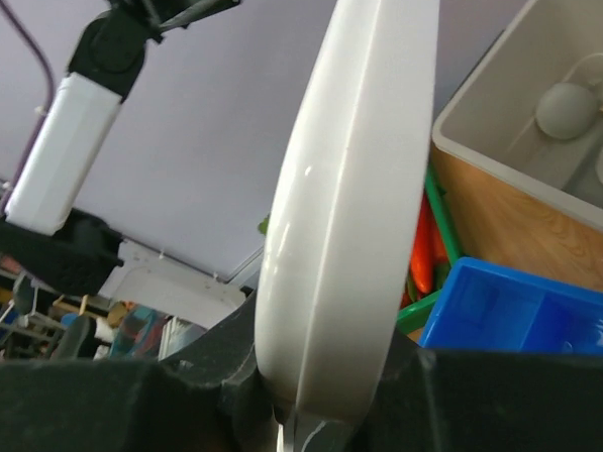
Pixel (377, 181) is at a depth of 6cm.
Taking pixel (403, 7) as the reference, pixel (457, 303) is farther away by 39cm.
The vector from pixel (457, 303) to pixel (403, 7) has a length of 44cm.
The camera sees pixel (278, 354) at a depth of 7cm.
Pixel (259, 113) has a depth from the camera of 76cm.
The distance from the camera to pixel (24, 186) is 44cm.
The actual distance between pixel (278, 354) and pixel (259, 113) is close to 72cm.
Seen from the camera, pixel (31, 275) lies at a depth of 48cm.
